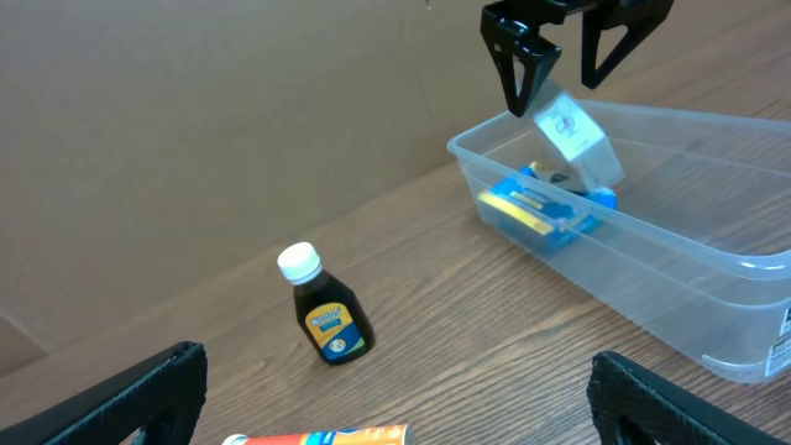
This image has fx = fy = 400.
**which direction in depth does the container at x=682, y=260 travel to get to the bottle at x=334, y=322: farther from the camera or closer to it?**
farther

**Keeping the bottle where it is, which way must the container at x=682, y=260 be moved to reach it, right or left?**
left

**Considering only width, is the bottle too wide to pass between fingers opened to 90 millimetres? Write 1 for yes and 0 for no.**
0

